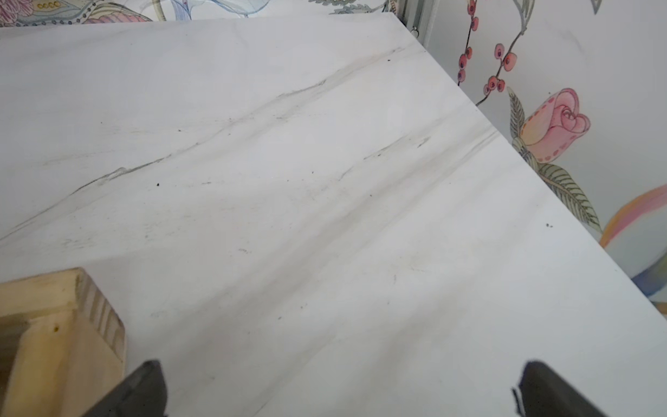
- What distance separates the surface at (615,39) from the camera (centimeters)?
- Its depth is about 25.4cm.
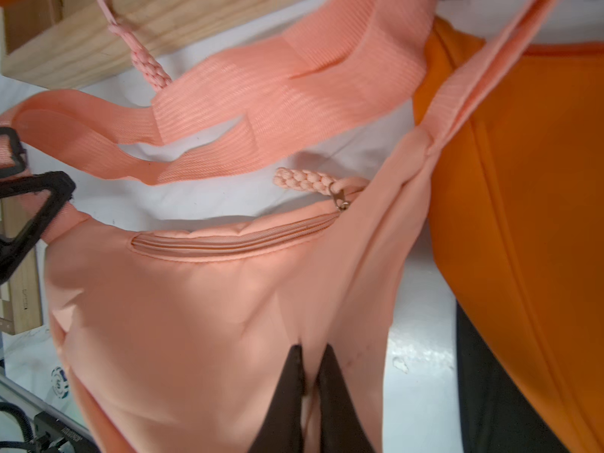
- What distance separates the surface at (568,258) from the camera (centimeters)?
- Its depth is about 10.4cm.
